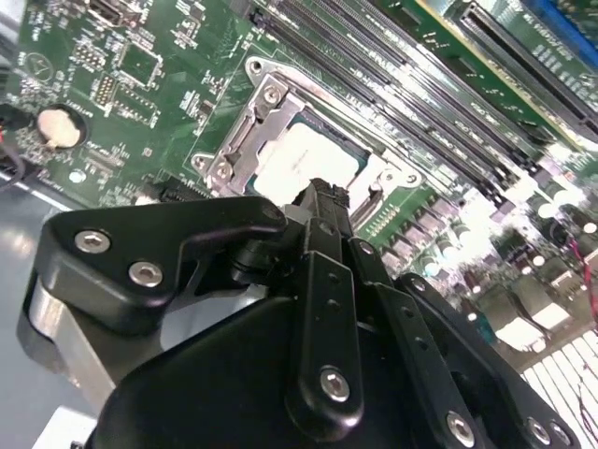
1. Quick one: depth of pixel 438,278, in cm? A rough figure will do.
22 cm
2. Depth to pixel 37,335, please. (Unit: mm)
74 mm
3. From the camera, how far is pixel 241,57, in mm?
166 mm
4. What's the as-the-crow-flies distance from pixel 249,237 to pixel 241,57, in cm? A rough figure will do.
10 cm
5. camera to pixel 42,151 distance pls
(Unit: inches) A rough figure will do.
8 in
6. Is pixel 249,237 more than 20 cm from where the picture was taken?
nope
